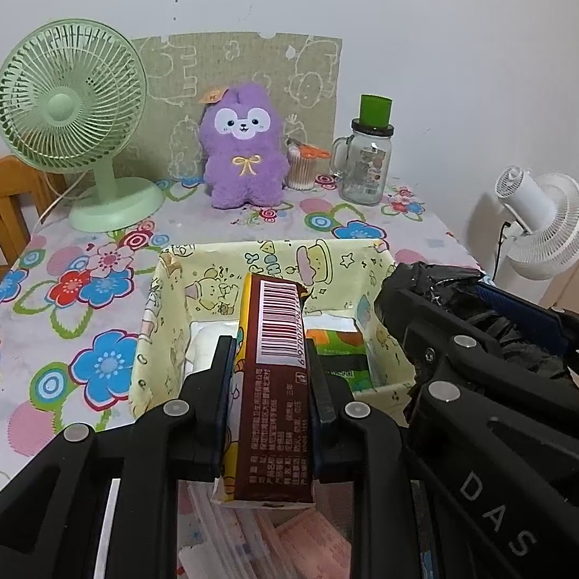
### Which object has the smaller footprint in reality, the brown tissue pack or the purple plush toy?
The brown tissue pack.

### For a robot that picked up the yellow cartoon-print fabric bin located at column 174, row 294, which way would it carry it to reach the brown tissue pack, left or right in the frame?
Right.

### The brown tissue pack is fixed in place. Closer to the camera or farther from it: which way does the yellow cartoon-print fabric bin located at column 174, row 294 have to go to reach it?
Closer.

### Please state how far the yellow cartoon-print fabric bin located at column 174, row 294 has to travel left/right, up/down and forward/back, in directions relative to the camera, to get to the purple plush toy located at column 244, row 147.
Right: 5 cm; up: 21 cm; forward: 23 cm.

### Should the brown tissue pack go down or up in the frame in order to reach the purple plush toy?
Up.

